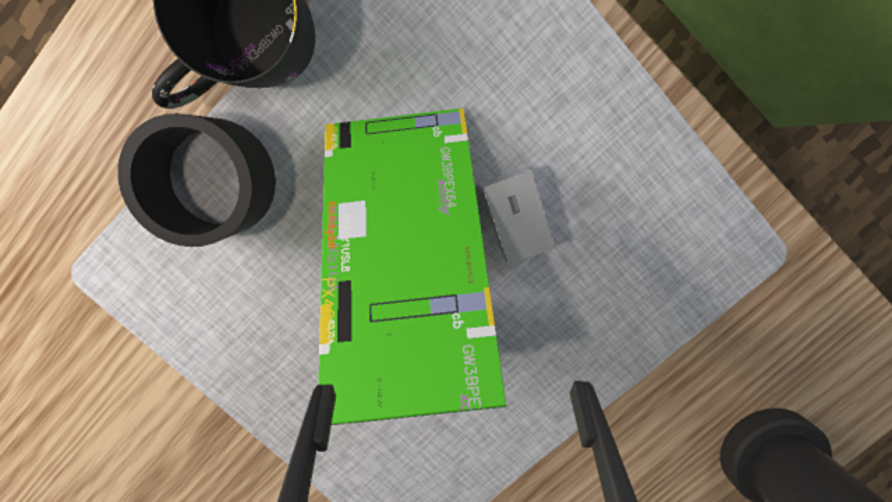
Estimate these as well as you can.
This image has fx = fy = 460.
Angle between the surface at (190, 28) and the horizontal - 85°
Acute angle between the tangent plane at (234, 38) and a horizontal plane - 0°
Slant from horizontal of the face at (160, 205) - 90°
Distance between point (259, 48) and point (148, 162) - 0.118 m
